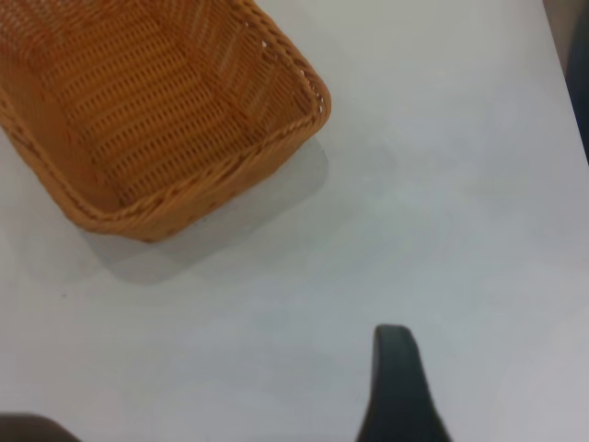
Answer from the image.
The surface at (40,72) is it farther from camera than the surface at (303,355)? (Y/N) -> Y.
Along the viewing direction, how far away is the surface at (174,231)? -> 439mm or so.
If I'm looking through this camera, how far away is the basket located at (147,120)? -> Its depth is about 485mm.
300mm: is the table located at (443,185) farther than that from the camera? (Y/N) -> Y.
